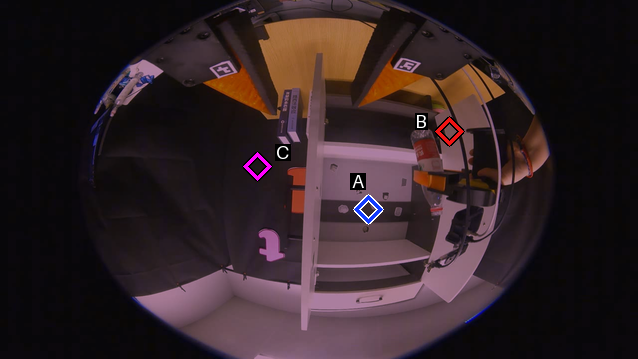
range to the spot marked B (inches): 16
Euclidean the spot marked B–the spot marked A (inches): 21
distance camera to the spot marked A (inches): 29
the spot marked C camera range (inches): 36
